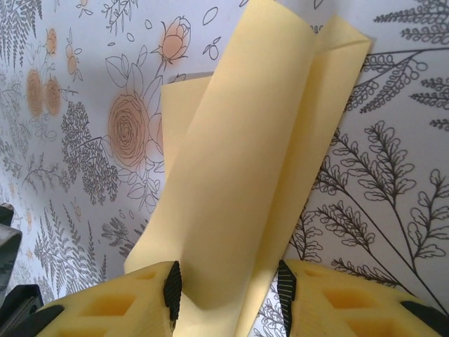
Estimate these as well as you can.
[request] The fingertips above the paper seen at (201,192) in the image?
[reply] no
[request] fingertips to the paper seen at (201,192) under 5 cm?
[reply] yes
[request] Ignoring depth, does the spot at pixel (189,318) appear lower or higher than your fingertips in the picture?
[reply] lower
